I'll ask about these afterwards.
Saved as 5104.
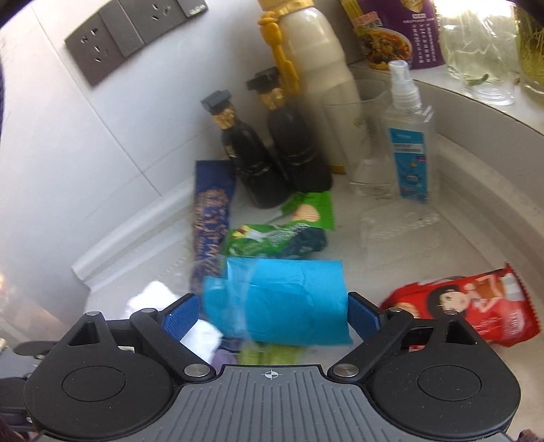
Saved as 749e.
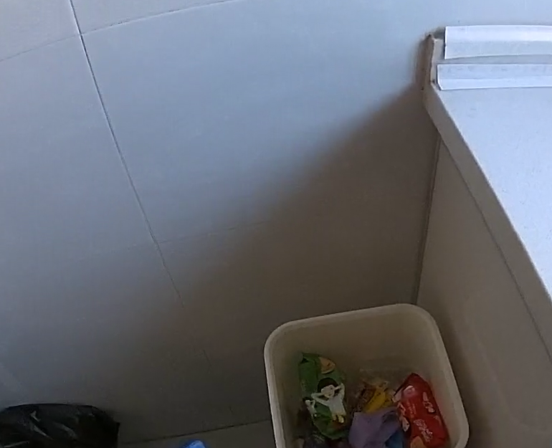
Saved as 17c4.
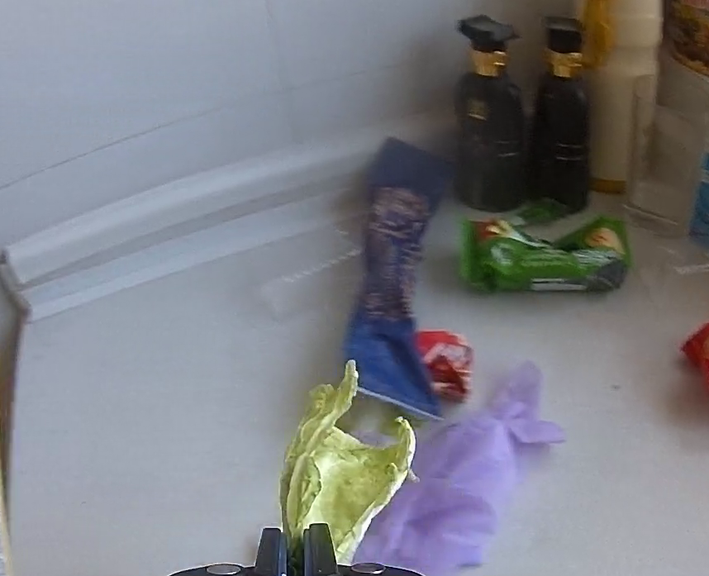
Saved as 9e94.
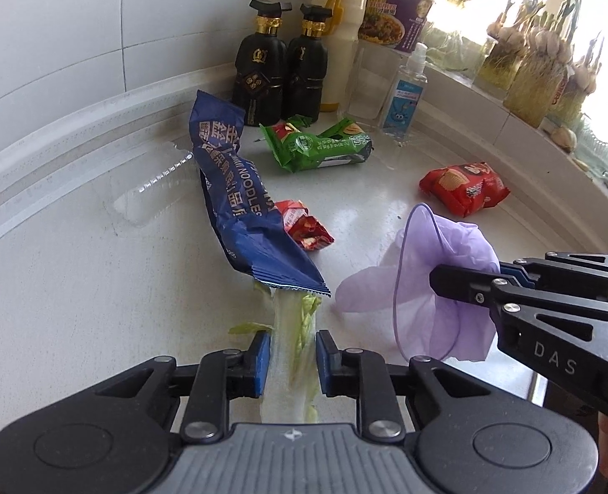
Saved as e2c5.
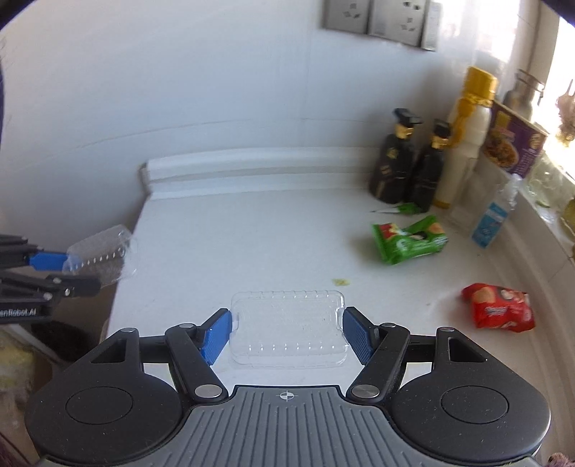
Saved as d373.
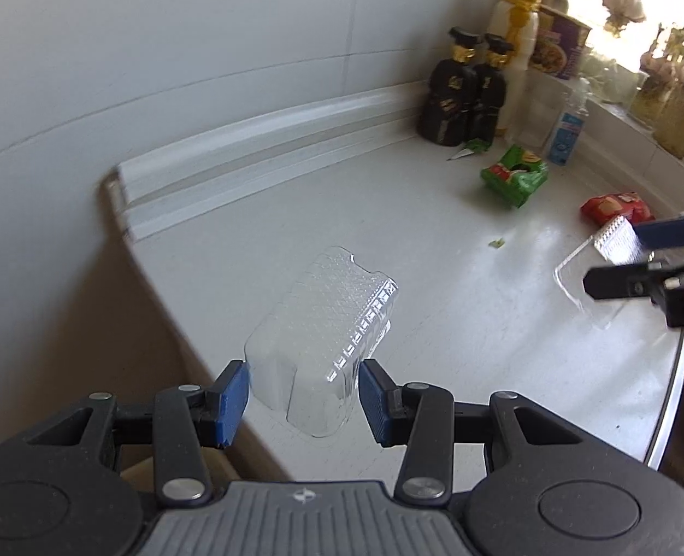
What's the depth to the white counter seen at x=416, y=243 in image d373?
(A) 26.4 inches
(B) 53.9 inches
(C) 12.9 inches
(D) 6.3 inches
(C) 12.9 inches
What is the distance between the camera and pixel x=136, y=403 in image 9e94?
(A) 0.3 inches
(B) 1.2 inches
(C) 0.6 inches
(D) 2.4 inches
(D) 2.4 inches
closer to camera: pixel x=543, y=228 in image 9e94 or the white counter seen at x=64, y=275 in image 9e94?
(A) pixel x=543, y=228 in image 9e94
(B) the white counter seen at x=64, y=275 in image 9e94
(B) the white counter seen at x=64, y=275 in image 9e94
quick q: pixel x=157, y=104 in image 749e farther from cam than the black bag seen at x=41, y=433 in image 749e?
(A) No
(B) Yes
(A) No
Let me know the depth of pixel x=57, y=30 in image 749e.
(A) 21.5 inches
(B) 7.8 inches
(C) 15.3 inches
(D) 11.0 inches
(C) 15.3 inches
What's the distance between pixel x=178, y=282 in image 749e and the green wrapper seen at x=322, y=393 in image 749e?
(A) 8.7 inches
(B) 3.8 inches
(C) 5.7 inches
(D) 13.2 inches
(A) 8.7 inches
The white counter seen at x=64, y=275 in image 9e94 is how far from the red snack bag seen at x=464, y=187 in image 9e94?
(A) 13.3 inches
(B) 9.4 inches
(A) 13.3 inches
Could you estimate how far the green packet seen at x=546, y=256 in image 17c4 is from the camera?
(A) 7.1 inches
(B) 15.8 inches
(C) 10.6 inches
(B) 15.8 inches
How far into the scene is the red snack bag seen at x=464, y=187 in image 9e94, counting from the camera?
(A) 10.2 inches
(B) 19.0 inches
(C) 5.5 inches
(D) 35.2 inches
(A) 10.2 inches
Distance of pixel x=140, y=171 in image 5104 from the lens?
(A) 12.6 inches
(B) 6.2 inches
(A) 12.6 inches
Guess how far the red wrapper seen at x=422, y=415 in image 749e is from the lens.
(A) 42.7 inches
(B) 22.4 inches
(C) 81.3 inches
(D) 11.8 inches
(B) 22.4 inches
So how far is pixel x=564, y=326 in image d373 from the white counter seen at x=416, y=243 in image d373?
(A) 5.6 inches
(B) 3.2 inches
(A) 5.6 inches
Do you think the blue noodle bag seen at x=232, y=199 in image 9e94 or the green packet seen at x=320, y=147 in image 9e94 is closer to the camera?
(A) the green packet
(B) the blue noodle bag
(B) the blue noodle bag
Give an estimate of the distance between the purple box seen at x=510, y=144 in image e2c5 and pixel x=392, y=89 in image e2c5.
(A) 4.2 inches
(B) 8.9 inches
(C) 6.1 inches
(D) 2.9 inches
(B) 8.9 inches
